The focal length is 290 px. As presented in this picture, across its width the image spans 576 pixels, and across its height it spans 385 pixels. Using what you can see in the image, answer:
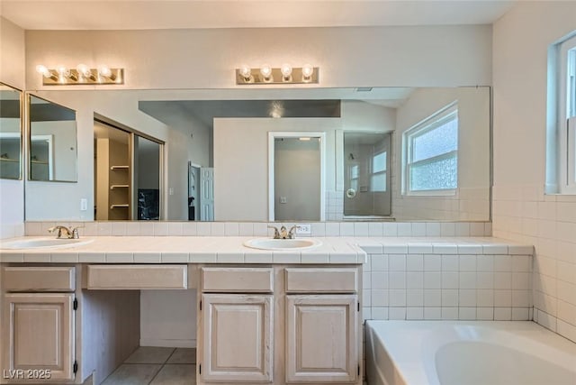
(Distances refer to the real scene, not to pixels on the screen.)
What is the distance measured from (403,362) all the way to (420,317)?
1.82 ft

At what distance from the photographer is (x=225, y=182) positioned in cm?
220

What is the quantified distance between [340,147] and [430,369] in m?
1.45

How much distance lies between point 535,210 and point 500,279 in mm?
460

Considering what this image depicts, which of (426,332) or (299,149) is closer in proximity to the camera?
(426,332)

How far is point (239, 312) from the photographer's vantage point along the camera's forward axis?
61.6 inches

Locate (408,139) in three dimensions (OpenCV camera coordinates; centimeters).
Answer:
(90, -40, 221)

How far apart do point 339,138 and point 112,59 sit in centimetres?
179

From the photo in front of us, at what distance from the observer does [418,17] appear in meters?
2.04

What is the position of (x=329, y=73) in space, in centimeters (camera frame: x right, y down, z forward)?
(31, -88, 217)

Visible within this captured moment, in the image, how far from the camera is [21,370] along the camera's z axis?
158cm

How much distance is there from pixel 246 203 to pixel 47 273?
1212 millimetres

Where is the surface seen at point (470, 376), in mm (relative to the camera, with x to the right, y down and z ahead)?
(934, 941, 1507)

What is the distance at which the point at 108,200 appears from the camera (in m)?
2.23

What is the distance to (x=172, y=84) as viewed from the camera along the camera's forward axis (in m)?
2.20

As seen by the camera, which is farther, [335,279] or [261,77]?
[261,77]

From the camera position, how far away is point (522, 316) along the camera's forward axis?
1784 millimetres

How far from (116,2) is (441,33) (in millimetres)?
2230

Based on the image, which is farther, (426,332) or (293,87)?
(293,87)

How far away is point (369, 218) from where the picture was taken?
2.17 metres

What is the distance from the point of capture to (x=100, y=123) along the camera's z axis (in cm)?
224
